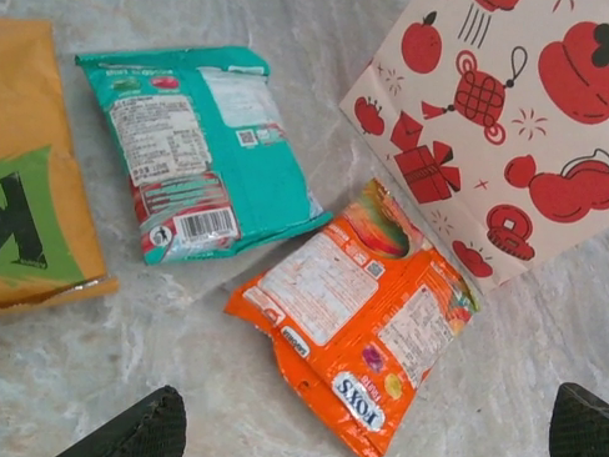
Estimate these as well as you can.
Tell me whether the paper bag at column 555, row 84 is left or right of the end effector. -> Right
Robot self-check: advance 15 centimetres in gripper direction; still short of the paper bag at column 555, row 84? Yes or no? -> Yes
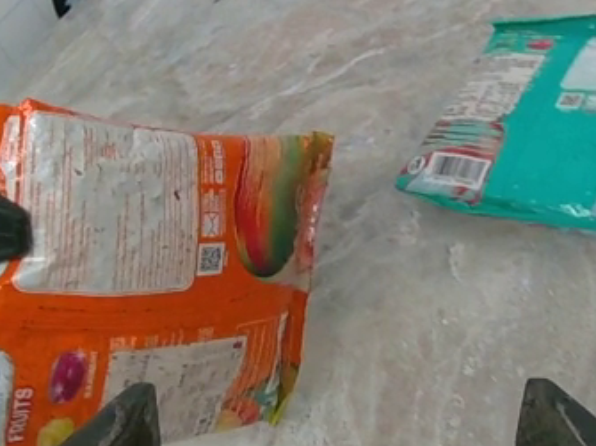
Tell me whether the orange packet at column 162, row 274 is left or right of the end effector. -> Left
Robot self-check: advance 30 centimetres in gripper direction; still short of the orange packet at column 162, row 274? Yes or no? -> No
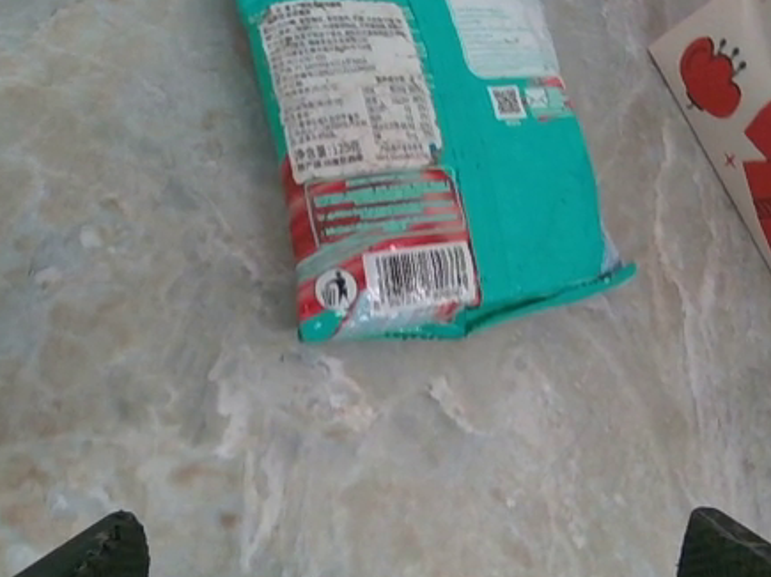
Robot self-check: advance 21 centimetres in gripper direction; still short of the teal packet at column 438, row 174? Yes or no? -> No
